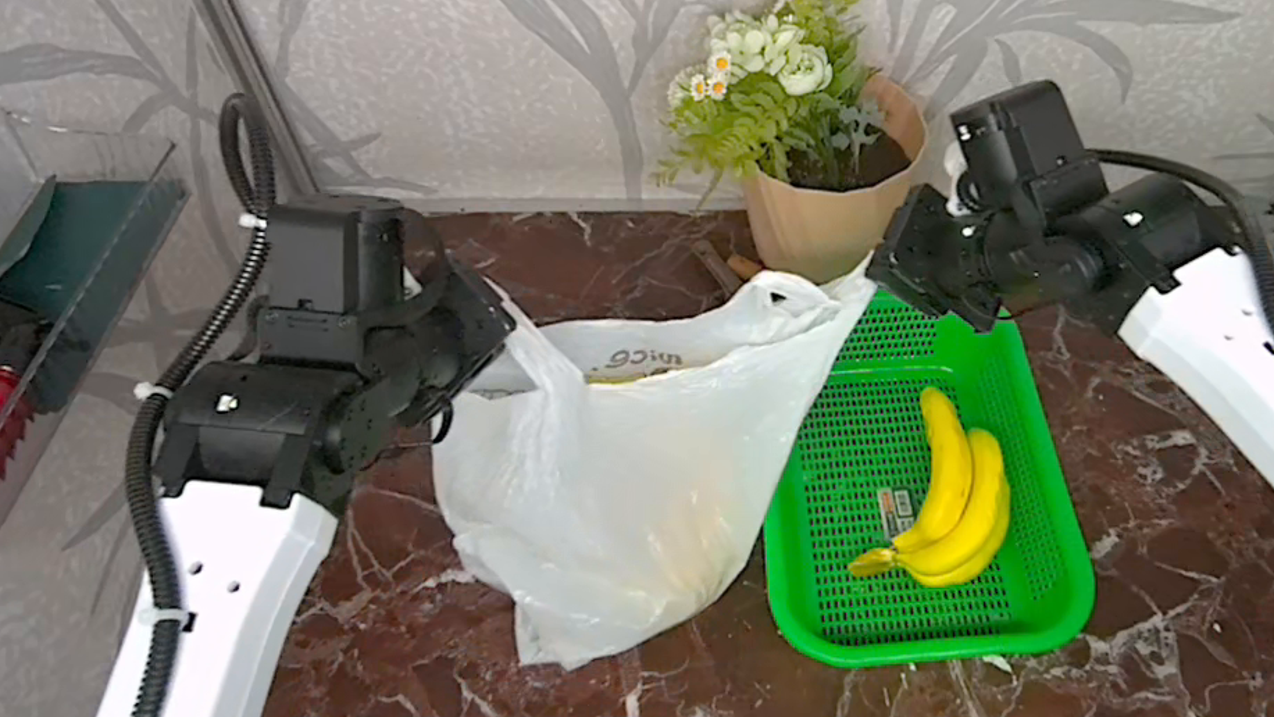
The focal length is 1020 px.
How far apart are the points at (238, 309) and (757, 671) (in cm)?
55.0
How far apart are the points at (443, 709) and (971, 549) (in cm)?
46.6
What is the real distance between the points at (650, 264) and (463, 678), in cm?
49.2
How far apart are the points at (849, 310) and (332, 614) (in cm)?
54.0
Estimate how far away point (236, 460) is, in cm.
45.1
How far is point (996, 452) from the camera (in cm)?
91.7
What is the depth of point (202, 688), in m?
0.409
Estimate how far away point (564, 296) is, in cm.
114.1
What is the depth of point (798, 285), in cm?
77.0
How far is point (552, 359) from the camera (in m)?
0.737
